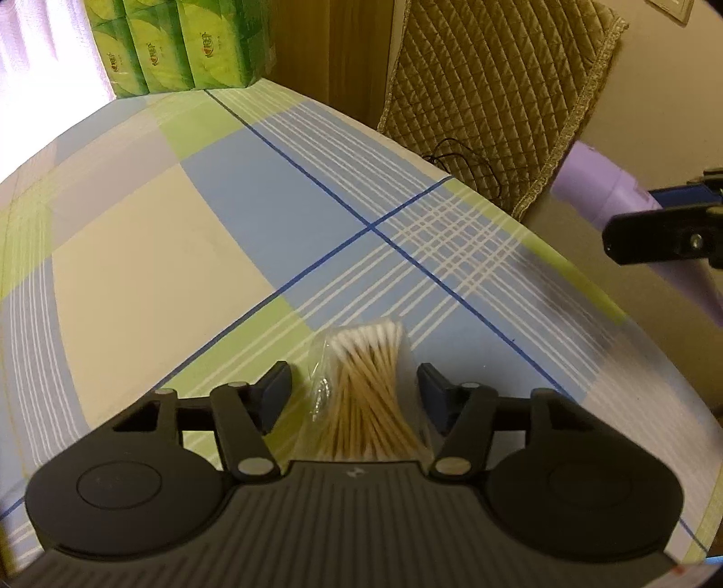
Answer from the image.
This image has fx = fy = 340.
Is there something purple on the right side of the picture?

Yes, there is a purple cylindrical object on the right.

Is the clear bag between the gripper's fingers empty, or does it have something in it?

It has something in it

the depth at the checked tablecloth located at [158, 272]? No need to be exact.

20 centimeters.

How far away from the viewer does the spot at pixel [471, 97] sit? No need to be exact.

57 centimeters.

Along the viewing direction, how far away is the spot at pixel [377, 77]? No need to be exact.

75 centimeters.

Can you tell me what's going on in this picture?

A black robotic gripper is positioned around a small clear bag of thin sticks with white tips on a plaid-covered table, with green packages and a quilted brown fabric in the background.

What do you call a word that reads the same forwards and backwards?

A palindrome

